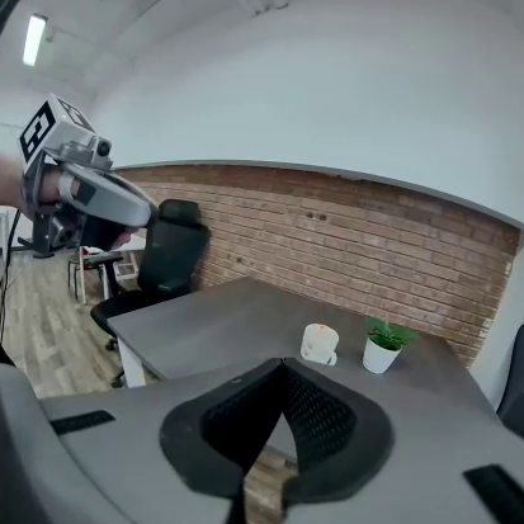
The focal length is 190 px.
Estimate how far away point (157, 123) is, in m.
1.22
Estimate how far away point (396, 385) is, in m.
0.47
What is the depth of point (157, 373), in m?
0.36
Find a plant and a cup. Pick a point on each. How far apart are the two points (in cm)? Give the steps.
Plant: pixel (387, 335), depth ≈ 50.6 cm
Cup: pixel (320, 339), depth ≈ 51.6 cm
Difference in the image plane ≈ 20.0 cm
Depth difference = 51.6 - 50.6 = 1.0 cm
Straight-line distance = √(difference in the image plane² + depth difference²) = √(20.0² + 1.0²) = 20.0 cm
